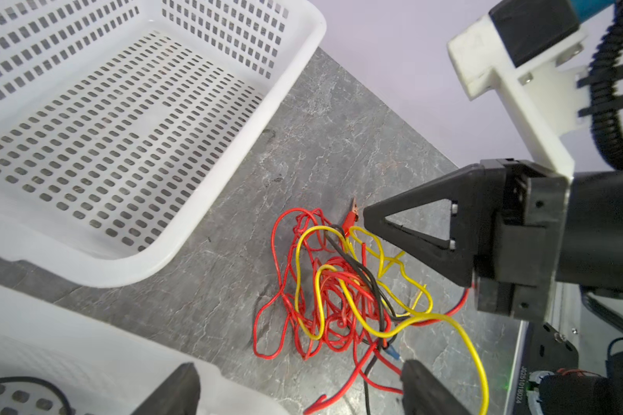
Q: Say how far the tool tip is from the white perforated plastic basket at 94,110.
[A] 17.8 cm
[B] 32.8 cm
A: [B] 32.8 cm
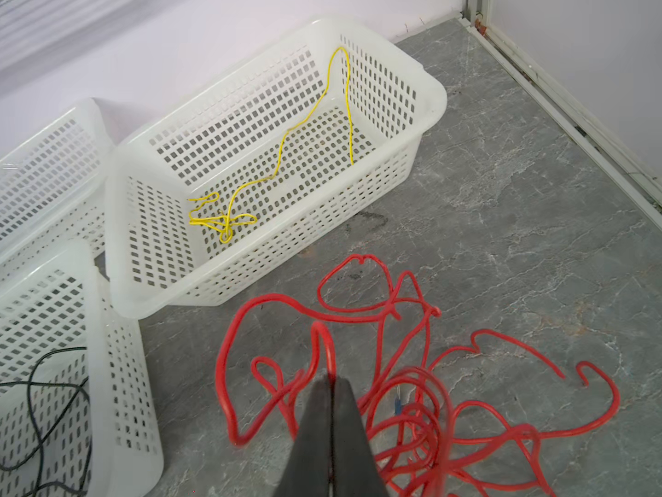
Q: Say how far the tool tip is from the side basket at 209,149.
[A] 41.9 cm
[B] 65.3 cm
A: [A] 41.9 cm
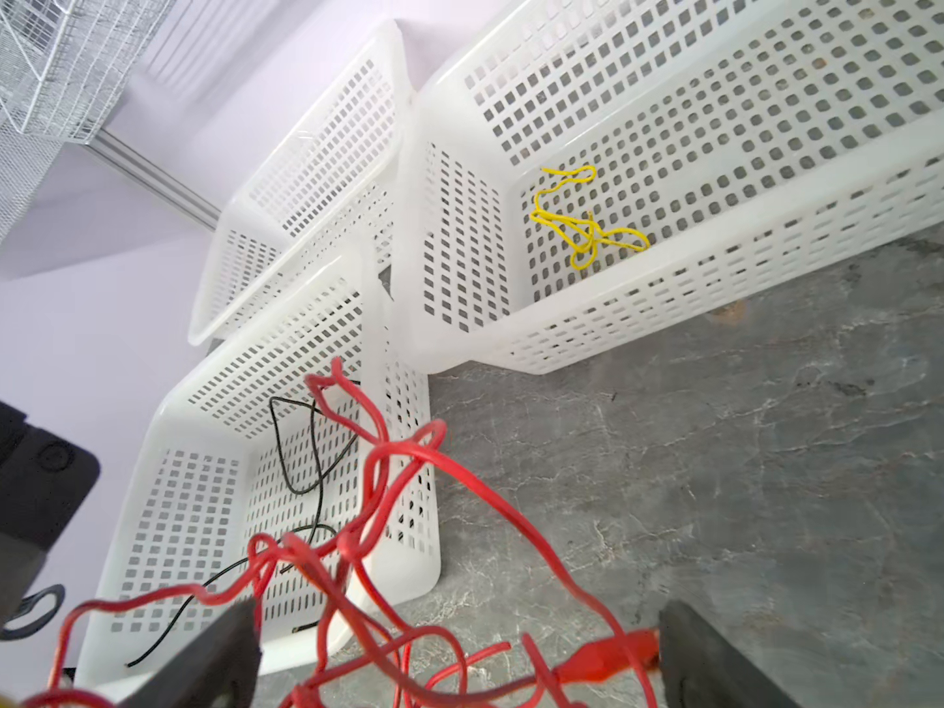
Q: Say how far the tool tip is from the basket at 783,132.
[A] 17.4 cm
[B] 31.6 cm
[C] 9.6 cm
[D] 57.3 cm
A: [B] 31.6 cm
